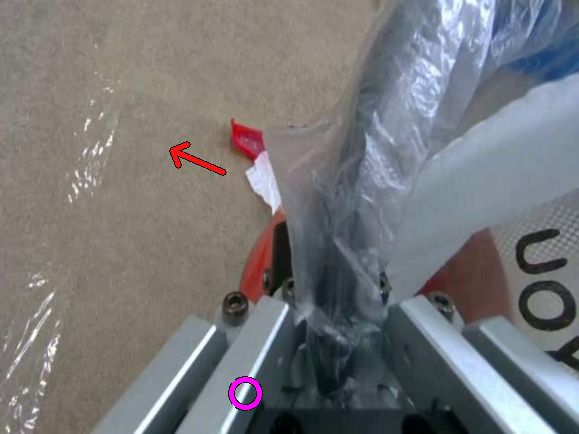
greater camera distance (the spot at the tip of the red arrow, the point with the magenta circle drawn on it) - the spot at the tip of the red arrow
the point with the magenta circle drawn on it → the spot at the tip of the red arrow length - 412 mm
